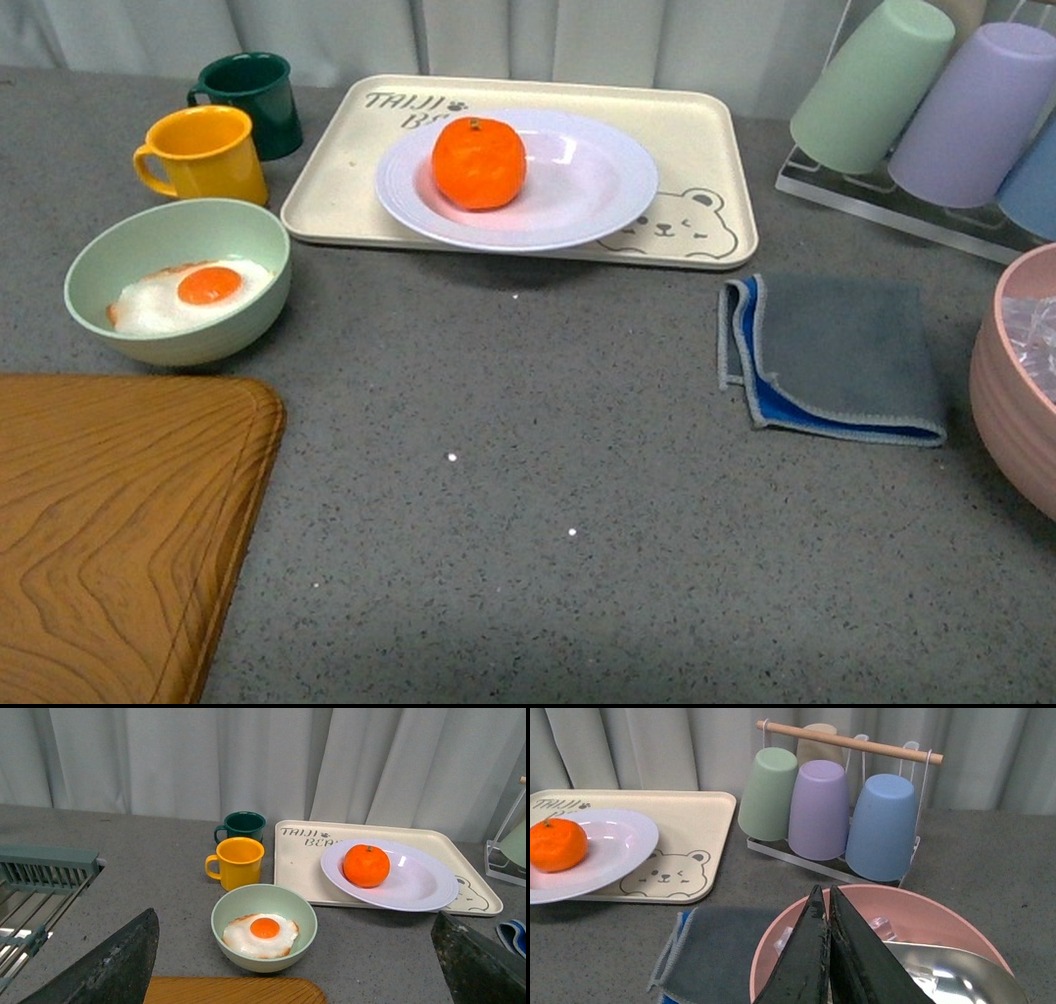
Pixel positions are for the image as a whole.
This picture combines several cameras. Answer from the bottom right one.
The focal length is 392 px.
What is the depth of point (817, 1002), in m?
0.063
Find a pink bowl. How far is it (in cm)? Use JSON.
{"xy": [940, 925], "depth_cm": 34.9}
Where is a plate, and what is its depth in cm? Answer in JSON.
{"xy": [617, 848], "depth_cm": 57.0}
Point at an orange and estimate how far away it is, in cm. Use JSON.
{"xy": [555, 844], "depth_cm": 50.9}
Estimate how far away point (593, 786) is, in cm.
71.9
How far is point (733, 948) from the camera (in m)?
0.419
